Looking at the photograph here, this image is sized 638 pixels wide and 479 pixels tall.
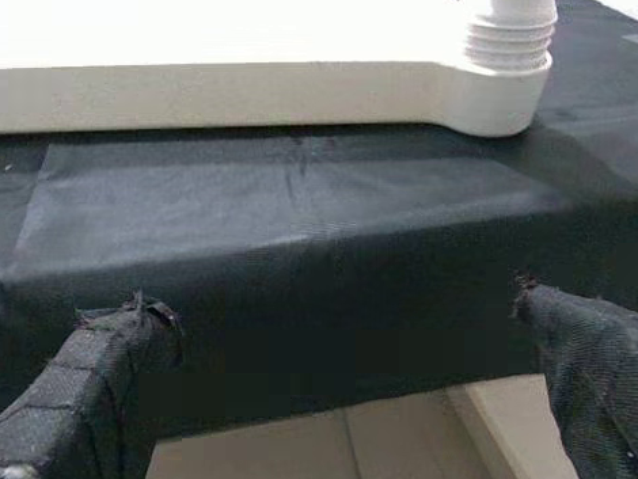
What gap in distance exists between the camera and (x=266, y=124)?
0.285 m

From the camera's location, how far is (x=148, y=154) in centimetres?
26.7

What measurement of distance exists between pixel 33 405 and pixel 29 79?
0.242 m

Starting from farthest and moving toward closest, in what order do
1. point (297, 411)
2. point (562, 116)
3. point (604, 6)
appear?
point (604, 6) → point (562, 116) → point (297, 411)

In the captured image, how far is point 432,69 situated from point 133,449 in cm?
24.5

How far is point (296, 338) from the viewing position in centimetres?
22.9

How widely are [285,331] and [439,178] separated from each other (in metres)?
0.098

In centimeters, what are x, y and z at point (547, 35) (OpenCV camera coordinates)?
(10.6, -9.5, 25.7)

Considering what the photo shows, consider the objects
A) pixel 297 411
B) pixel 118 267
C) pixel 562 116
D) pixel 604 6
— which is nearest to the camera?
pixel 118 267

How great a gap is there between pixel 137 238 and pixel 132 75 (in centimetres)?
9.5

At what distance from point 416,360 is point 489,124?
122 millimetres

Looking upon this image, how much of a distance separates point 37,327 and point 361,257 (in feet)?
0.417

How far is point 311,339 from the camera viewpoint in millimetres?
231

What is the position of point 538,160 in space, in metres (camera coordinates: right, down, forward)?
(0.105, -0.037, 0.263)

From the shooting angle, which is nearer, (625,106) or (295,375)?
(295,375)

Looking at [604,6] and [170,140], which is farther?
[604,6]

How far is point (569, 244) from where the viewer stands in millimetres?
238

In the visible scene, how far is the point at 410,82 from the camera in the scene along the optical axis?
0.923 ft

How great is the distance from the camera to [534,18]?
251 mm

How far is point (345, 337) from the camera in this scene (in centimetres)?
23.4

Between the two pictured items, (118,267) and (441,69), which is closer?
(118,267)

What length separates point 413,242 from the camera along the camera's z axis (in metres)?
0.224

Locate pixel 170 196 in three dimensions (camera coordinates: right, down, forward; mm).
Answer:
(-65, -19, 238)
